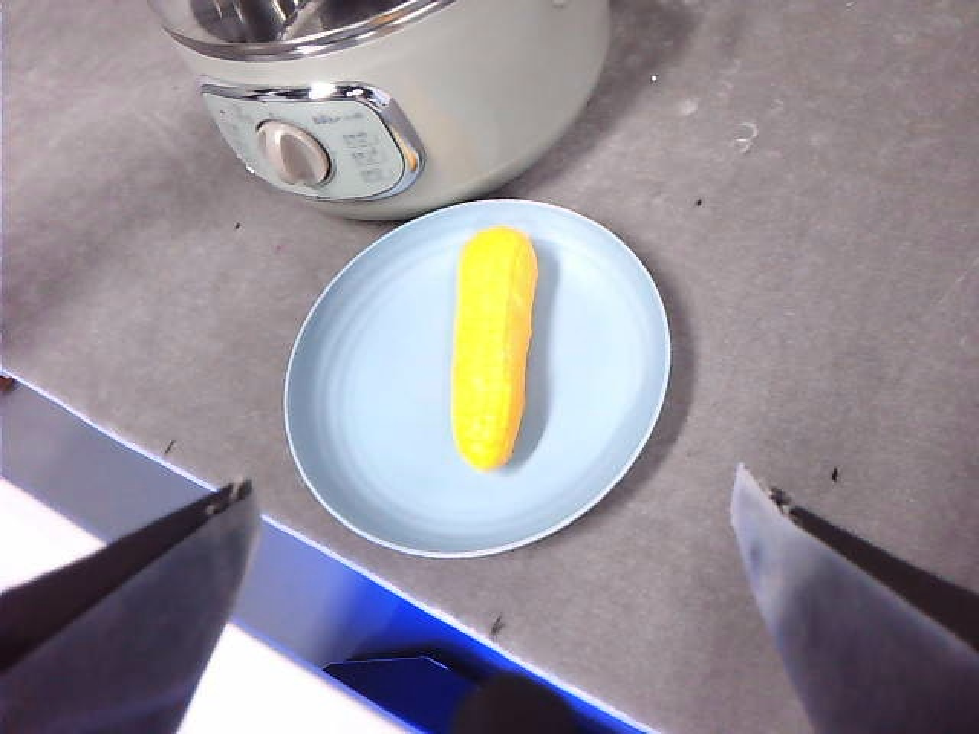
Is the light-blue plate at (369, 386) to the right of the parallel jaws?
Nope.
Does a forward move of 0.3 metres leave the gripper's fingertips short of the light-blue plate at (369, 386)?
Nope.
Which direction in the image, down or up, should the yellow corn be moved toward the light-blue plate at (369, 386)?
down
